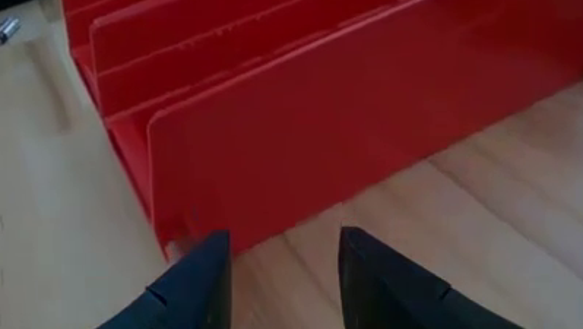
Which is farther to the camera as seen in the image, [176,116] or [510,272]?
[510,272]

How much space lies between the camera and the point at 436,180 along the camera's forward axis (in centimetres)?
26.2

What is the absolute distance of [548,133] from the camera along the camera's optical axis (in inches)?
11.05

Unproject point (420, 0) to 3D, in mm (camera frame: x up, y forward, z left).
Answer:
(66, 199, -51)

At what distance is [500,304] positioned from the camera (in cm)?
20.7

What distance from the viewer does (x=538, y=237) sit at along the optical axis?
0.756 ft

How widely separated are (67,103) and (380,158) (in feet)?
0.85

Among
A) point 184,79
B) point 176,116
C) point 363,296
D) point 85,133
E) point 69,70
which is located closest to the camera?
point 363,296

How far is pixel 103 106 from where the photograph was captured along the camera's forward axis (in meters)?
0.25

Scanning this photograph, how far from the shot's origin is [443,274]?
220 millimetres

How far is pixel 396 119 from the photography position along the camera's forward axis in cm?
23.7

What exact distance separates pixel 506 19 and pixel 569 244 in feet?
0.35

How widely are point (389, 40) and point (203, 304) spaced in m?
0.16

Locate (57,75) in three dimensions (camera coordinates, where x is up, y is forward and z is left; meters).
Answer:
(0.081, 0.406, 0.211)

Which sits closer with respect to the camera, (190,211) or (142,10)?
(190,211)

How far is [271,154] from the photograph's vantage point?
202 millimetres

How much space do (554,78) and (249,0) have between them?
0.593ft

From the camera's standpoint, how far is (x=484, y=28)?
232mm

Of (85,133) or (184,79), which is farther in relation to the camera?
(85,133)

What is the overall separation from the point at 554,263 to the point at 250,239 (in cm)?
13.3

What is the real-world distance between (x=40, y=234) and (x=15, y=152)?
0.10 metres

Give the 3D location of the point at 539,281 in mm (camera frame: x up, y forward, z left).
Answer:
(-49, 213, -103)

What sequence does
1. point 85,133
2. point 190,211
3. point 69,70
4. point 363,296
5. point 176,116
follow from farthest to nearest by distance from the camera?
1. point 69,70
2. point 85,133
3. point 190,211
4. point 176,116
5. point 363,296
